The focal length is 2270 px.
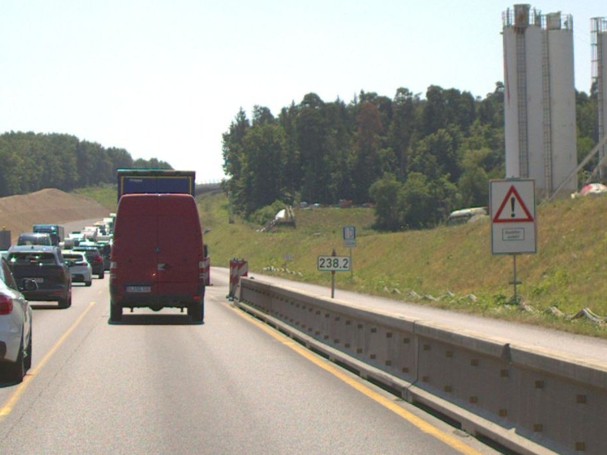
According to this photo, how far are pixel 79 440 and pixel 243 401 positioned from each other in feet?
15.0

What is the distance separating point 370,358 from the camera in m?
28.4

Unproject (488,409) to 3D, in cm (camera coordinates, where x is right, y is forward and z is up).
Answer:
(154, 1895, -150)

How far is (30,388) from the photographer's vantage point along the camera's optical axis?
2423 cm

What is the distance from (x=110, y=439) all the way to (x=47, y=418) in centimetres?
221

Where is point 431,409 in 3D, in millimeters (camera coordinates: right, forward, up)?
(1230, 21762, -1726)

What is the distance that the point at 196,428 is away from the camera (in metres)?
19.0

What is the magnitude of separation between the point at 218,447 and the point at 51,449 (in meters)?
1.28

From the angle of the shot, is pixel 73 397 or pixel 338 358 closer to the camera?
pixel 73 397

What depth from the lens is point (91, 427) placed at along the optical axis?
19.1 meters

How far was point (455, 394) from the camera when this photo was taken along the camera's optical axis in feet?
69.0

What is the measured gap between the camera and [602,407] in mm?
14199

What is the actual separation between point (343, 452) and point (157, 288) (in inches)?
1120

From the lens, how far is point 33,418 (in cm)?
2017

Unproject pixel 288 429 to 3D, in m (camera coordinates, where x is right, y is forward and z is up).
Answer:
(-0.13, 19.27, -1.71)

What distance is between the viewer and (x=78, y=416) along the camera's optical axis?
66.4ft

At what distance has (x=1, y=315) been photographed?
2396cm

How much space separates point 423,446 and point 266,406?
4.73m

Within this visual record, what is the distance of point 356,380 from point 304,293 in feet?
51.6
